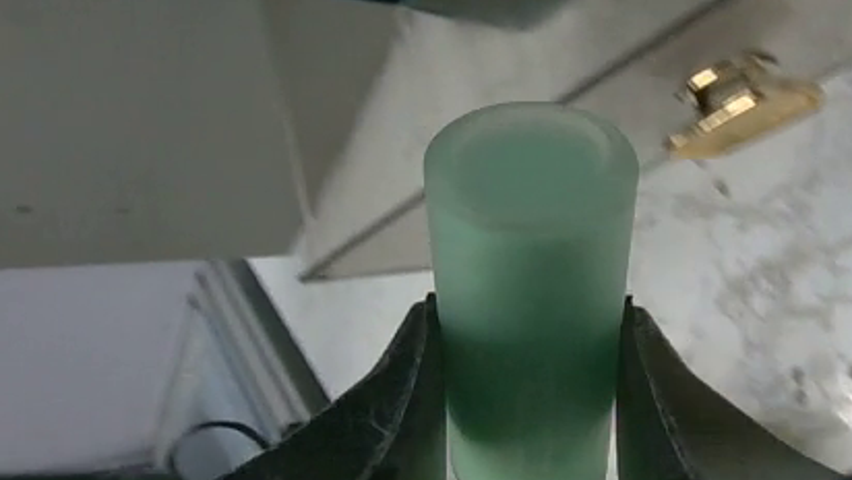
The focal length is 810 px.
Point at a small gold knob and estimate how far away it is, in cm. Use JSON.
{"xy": [745, 100], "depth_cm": 18.7}
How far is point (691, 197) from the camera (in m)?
0.35
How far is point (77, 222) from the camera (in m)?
0.49
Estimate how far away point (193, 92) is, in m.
0.47
